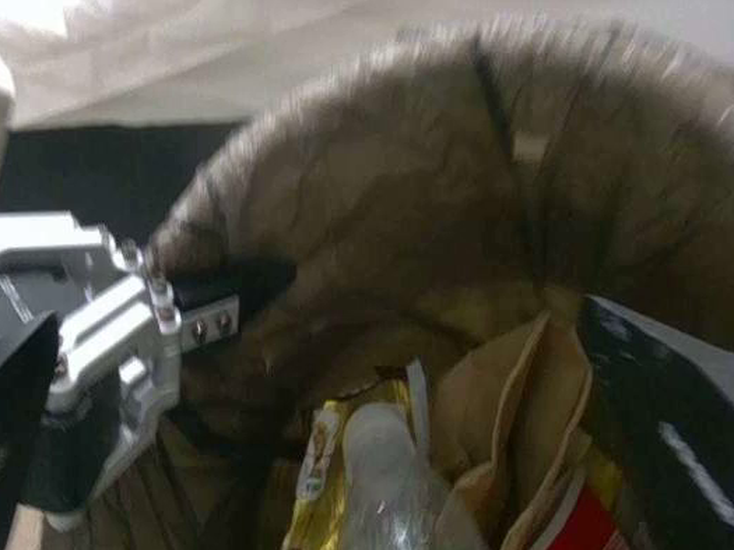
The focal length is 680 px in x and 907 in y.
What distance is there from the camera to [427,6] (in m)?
0.444

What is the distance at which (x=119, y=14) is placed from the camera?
1.604 ft

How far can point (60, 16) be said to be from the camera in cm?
51.2

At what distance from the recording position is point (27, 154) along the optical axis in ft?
2.217

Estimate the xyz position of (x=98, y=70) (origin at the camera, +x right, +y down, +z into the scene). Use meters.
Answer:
(-0.217, -0.124, 0.532)

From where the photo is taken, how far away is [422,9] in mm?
446

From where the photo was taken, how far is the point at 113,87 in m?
0.539

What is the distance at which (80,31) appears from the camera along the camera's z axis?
51.2 centimetres

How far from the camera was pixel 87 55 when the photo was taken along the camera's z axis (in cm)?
52.4

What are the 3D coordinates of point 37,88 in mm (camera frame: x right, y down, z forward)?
(-291, -124, 573)

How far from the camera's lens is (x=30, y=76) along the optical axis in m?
0.559
